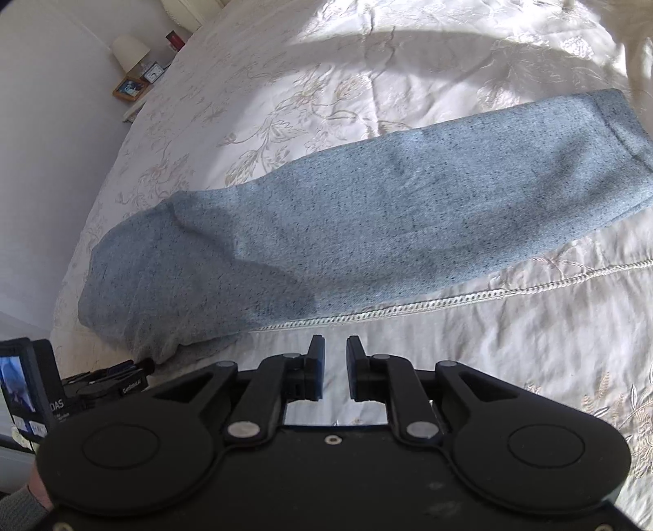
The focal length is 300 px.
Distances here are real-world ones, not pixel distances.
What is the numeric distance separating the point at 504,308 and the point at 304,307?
166 millimetres

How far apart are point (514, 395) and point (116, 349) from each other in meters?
0.476

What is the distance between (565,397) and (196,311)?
1.163 ft

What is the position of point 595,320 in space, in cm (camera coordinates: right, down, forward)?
(19.3, 3.7, 16.3)

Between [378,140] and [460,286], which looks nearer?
[460,286]

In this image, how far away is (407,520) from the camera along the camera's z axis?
34mm

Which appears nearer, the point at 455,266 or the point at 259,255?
the point at 455,266

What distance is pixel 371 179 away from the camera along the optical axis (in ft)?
0.958

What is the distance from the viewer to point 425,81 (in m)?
0.308

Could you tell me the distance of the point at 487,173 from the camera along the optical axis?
0.798 ft

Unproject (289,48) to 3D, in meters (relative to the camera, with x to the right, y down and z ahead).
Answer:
(-0.100, -0.465, 0.508)

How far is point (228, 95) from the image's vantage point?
51.3 cm

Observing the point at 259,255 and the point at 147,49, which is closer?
the point at 259,255

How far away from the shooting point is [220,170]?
39.9cm

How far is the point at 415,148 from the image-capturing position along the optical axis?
11.14 inches

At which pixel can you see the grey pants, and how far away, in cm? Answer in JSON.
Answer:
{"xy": [367, 229], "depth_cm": 27.2}

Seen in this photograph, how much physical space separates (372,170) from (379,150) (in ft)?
0.084

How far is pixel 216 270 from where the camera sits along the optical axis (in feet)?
1.068

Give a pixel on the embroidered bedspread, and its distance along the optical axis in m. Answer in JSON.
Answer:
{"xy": [469, 61], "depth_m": 0.292}
